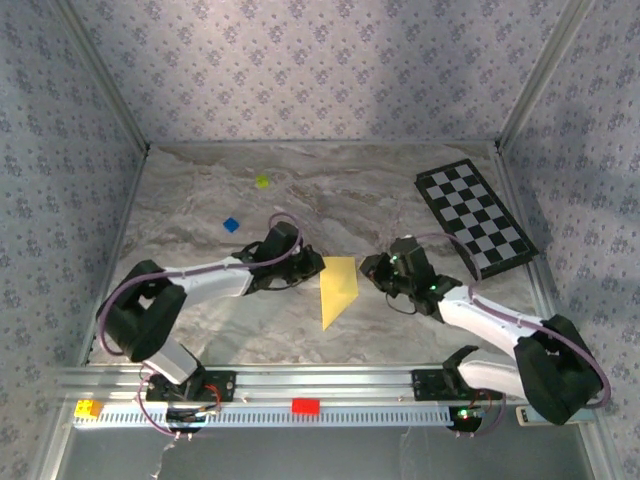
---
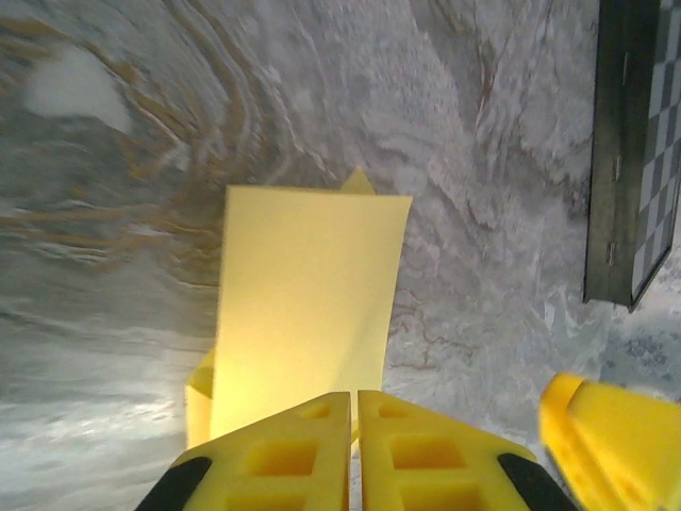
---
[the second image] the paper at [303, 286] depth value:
15 centimetres
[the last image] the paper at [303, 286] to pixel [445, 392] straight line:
14 centimetres
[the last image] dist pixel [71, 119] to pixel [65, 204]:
2 centimetres
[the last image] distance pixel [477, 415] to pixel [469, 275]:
11 centimetres
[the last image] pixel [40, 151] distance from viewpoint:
10 centimetres
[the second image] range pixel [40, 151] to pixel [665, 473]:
19 centimetres
